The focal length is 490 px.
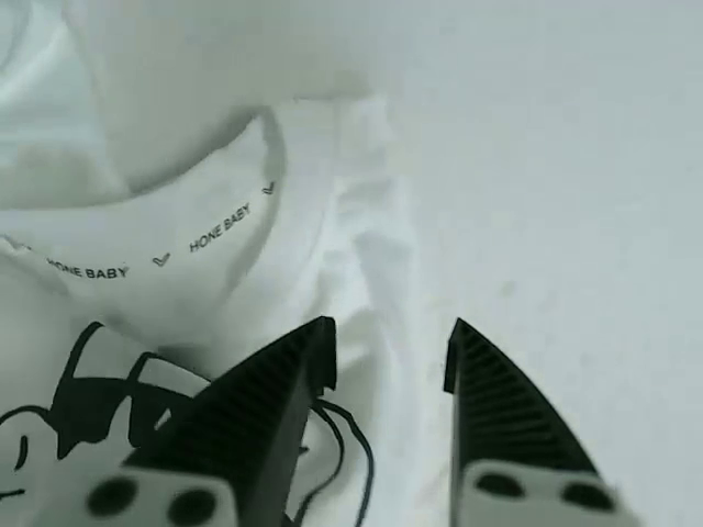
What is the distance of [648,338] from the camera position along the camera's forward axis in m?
0.201

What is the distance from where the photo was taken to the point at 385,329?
0.200 metres

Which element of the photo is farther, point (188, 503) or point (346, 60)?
point (346, 60)

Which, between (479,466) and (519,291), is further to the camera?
(519,291)

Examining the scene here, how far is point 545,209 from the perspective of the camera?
7.84 inches

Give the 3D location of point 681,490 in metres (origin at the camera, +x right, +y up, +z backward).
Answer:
(0.132, -0.094, -0.204)

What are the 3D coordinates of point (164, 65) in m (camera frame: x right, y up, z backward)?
(-0.078, 0.078, -0.196)

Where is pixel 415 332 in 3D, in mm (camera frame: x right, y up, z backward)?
(21, -28, -200)

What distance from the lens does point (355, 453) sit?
7.93 inches

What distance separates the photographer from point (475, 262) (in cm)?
20.0

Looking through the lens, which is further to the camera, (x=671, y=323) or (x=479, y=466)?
(x=671, y=323)

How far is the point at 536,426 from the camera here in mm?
92

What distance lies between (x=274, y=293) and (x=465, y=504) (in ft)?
0.437

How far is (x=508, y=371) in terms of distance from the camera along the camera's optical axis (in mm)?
108

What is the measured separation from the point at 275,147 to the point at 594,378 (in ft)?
0.520

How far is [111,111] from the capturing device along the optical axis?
7.73 inches

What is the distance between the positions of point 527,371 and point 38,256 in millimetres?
197

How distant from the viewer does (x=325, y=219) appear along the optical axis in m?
0.198

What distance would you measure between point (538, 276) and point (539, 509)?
13.9 centimetres

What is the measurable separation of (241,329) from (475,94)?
5.15 inches

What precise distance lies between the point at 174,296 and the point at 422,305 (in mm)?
97
